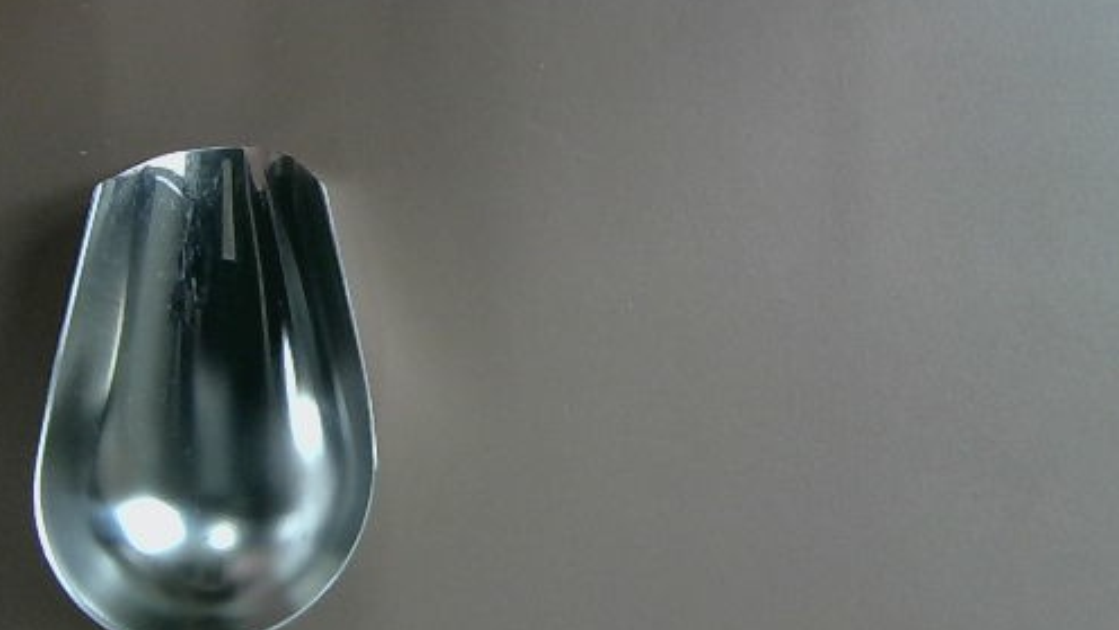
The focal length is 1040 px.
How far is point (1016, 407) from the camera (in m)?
0.358
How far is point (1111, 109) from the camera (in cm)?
35.8
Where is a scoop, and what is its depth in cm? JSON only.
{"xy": [208, 443], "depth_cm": 31.8}
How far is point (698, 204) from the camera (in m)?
0.349
